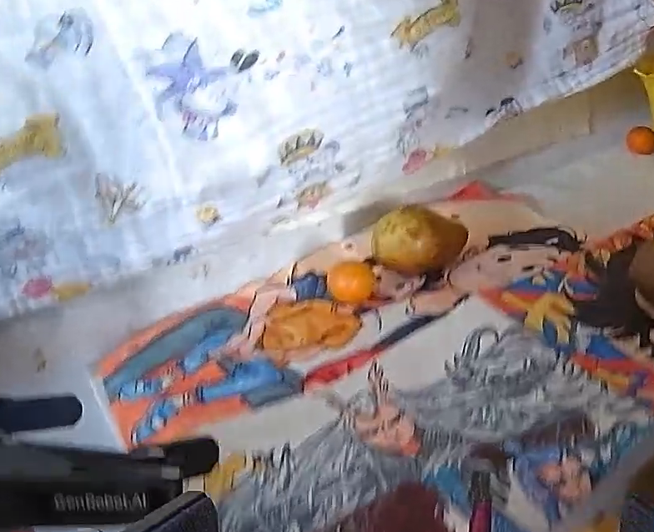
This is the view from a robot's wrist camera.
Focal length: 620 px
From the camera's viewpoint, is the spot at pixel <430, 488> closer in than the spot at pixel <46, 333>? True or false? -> True.
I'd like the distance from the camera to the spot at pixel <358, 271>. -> Approximately 0.454 m.
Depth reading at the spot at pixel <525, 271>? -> Approximately 0.449 m.
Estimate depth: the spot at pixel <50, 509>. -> Approximately 0.193 m.
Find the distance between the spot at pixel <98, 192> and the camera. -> Approximately 0.398 m.
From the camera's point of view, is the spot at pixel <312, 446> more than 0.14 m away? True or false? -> True.
